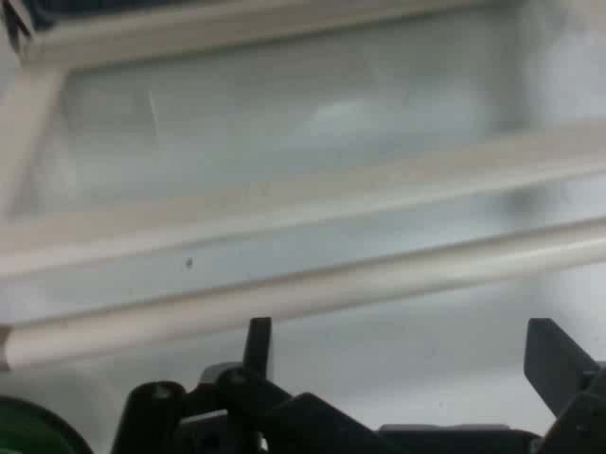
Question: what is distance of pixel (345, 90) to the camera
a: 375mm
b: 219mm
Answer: a

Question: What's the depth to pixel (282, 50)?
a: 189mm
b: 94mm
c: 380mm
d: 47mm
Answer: c

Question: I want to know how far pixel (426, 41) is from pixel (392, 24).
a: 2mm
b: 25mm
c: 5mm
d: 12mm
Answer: b

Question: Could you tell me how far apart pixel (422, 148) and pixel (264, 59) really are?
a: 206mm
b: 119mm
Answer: b

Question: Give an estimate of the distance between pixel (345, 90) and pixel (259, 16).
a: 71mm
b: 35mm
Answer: a

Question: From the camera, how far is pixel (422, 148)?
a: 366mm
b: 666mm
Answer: a

